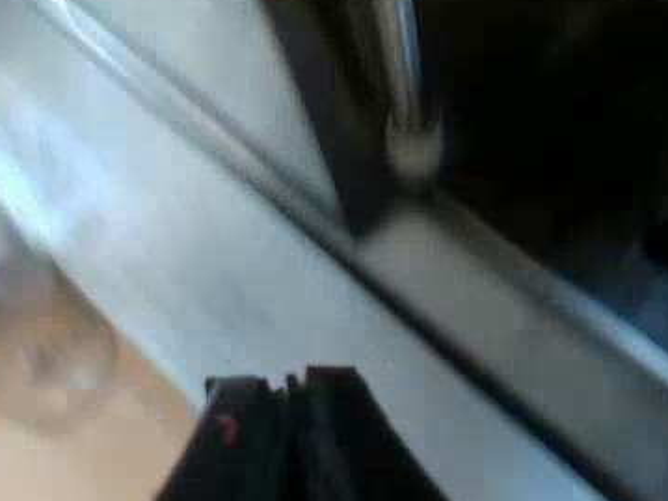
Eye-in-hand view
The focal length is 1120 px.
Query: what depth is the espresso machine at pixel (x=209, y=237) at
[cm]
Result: 28.4 cm
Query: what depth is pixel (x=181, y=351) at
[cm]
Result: 27.3 cm
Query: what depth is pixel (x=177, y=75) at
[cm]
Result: 30.0 cm
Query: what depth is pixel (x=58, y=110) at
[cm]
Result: 30.5 cm
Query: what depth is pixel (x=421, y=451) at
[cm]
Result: 25.7 cm
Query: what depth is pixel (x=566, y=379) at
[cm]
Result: 25.7 cm
